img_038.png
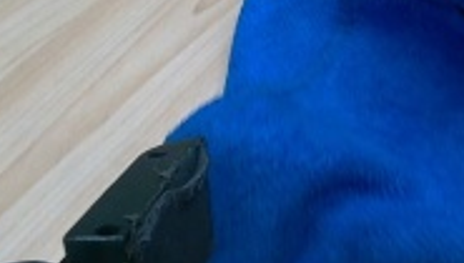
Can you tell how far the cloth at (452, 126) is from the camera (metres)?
0.162
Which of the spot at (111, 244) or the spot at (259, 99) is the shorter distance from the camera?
spot at (111, 244)
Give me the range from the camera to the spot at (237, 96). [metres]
0.181
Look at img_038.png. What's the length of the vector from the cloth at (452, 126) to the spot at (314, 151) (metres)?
0.047
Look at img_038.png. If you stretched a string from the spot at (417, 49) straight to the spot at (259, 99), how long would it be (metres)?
0.057
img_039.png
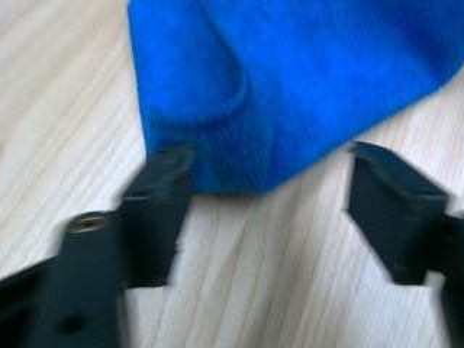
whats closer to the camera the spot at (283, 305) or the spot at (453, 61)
spot at (283, 305)
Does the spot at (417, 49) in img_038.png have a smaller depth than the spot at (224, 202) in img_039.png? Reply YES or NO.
NO
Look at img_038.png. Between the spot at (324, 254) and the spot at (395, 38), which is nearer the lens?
spot at (324, 254)
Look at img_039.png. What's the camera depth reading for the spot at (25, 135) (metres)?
0.170
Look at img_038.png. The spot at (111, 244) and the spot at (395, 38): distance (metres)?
0.141
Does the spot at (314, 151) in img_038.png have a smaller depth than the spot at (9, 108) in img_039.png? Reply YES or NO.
YES
